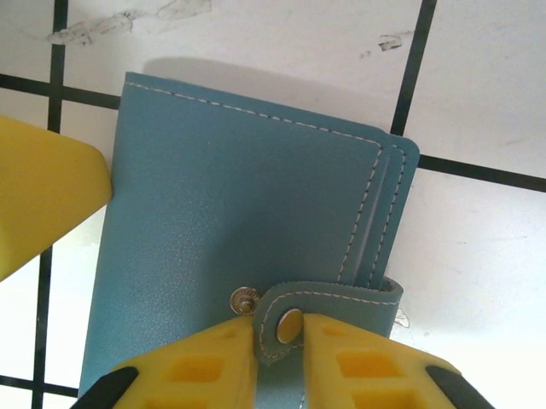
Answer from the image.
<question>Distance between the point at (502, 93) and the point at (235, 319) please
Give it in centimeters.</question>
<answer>Taking depth into account, the point at (502, 93) and the point at (235, 319) are 9.7 cm apart.</answer>
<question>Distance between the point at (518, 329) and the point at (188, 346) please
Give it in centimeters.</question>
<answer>Taking depth into account, the point at (518, 329) and the point at (188, 346) are 10.5 cm apart.</answer>
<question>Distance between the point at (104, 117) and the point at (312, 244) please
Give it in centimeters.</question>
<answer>Taking depth into account, the point at (104, 117) and the point at (312, 244) are 7.1 cm apart.</answer>
